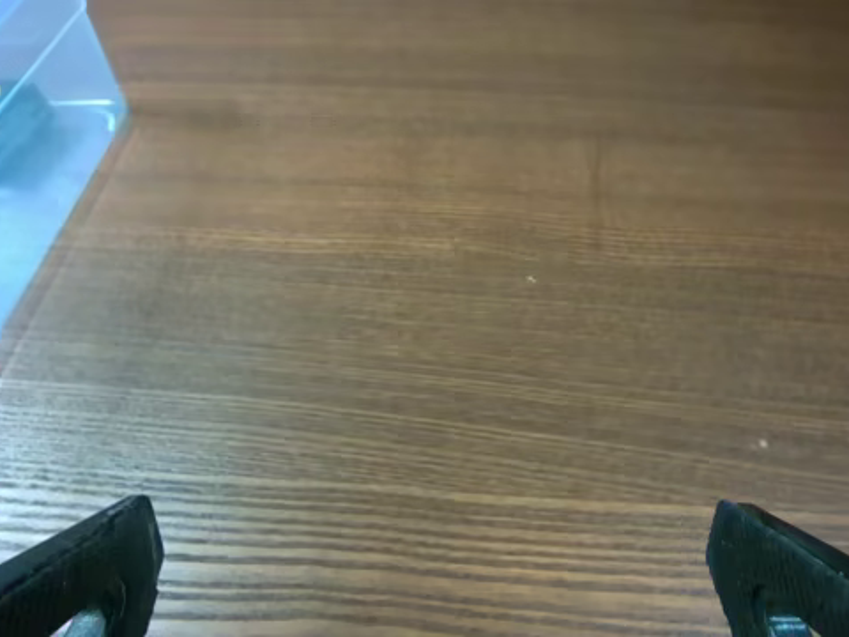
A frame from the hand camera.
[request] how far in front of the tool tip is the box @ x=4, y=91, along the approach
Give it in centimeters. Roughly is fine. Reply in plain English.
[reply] The forward offset of the box from the gripper's fingertips along the approach axis is 20 centimeters.
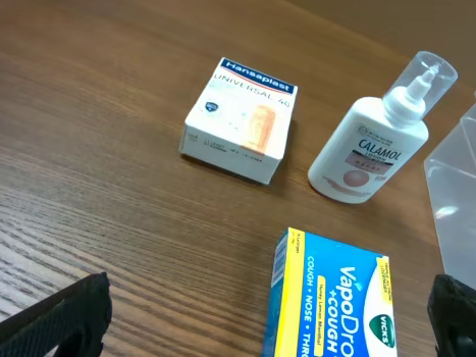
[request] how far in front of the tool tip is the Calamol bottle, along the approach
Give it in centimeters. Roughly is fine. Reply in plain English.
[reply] The forward offset of the Calamol bottle from the gripper's fingertips along the approach axis is 16 centimeters.
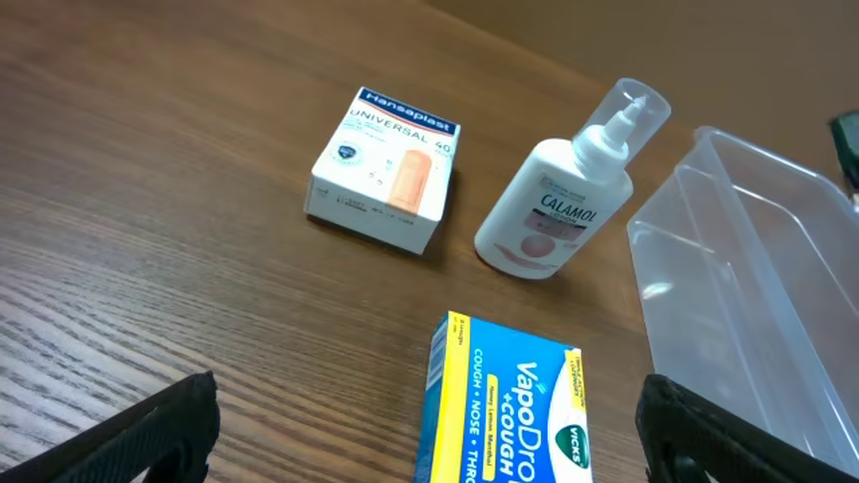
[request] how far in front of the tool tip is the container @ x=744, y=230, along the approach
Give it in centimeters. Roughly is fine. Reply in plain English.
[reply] The forward offset of the container @ x=744, y=230 from the gripper's fingertips along the approach axis is 16 centimeters.
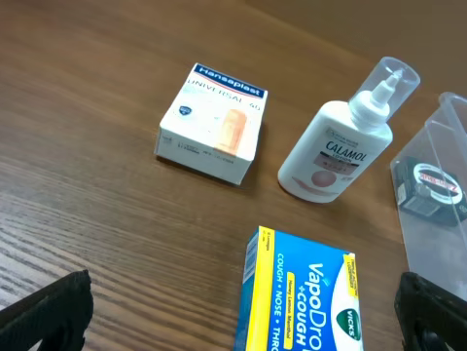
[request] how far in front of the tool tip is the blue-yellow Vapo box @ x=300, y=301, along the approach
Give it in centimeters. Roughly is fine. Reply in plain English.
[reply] The forward offset of the blue-yellow Vapo box @ x=300, y=301 from the gripper's fingertips along the approach axis is 8 centimeters.
